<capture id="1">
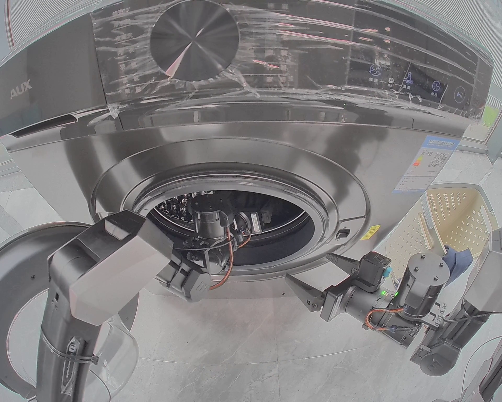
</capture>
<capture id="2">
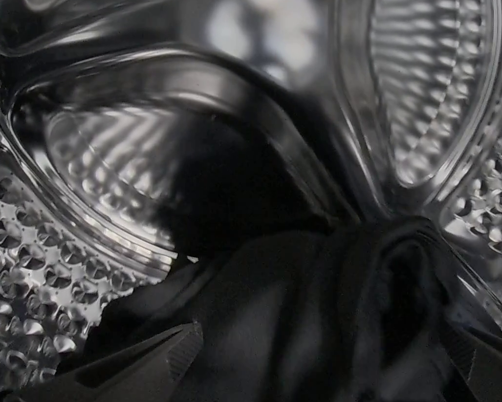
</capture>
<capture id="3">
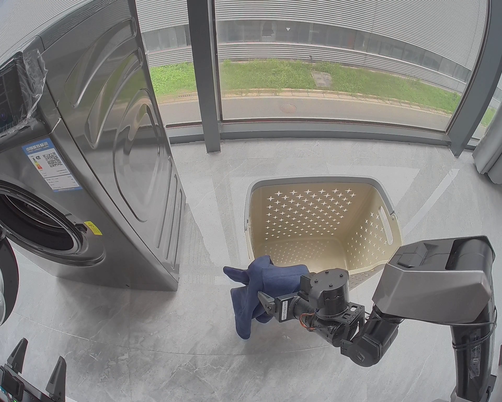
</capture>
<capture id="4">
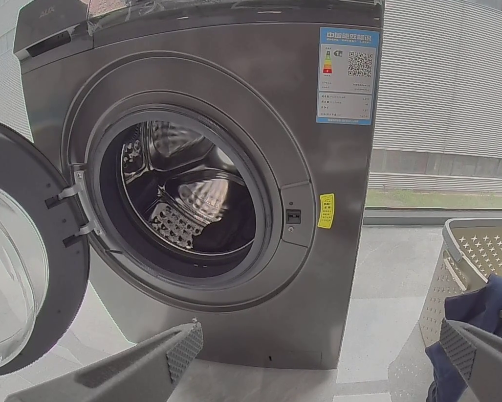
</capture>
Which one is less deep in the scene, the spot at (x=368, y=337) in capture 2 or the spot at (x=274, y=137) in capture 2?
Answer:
The spot at (x=368, y=337) in capture 2.
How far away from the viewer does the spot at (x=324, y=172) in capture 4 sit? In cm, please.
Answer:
31.2 centimetres.
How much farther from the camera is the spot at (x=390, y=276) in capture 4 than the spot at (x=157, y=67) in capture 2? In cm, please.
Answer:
63.6 centimetres.
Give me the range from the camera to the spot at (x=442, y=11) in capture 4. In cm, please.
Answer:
67.9 centimetres.
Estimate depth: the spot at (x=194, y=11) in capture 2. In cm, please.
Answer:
14.2 centimetres.
